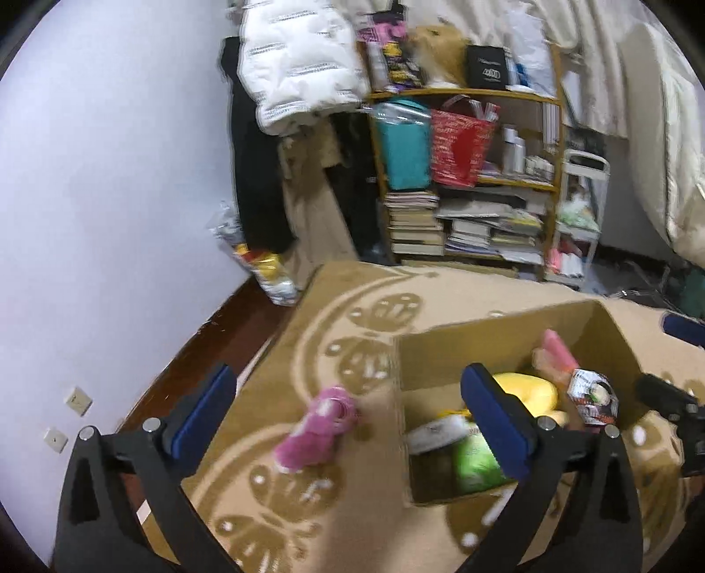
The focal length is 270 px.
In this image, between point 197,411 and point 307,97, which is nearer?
point 197,411

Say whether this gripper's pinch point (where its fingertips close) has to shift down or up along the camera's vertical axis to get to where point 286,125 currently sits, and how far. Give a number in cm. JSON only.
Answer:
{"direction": "up", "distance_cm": 48.6}

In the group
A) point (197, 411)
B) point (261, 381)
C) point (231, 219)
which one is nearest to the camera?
point (197, 411)

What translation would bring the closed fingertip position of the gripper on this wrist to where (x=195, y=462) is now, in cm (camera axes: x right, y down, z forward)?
(-4.8, 2.0, -6.8)

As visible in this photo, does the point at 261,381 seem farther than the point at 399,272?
No

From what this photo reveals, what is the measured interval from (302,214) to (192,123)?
60.2cm

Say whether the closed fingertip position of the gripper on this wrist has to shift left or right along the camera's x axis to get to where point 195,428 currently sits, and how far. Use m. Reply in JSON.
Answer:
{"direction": "left", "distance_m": 0.048}

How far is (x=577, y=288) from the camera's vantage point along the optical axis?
85.8 cm

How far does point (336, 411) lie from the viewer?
26.5cm

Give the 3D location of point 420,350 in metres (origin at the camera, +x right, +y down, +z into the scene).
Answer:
(0.066, 0.057, 0.241)

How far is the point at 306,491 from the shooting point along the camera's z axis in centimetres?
23.2

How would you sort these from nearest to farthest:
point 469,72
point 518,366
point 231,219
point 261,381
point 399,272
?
1. point 518,366
2. point 261,381
3. point 399,272
4. point 469,72
5. point 231,219

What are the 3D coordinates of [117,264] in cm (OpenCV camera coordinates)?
(-77.3, -7.9, 66.4)

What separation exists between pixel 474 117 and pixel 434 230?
0.469 m

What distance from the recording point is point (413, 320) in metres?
0.405

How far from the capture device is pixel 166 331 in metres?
0.872

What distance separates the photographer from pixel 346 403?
28.5cm

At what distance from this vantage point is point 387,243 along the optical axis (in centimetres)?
113.4

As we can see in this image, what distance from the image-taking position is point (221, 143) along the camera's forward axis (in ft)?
3.043

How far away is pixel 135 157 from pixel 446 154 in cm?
105.3

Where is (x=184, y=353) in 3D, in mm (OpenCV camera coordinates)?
(-670, 269, 944)

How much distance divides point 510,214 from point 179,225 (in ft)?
4.137

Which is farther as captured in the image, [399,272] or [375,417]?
[399,272]

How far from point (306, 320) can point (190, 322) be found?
775mm

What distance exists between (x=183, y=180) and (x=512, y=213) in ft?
4.151

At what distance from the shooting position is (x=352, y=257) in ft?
3.632

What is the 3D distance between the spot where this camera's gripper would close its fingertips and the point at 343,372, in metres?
0.241
